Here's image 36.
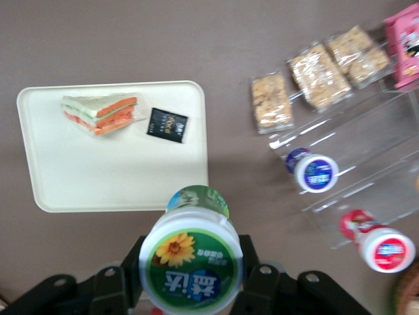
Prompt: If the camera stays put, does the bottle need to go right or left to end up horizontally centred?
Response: Left.

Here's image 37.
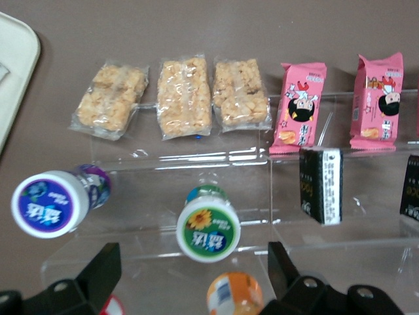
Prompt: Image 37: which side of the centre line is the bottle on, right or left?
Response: Left.

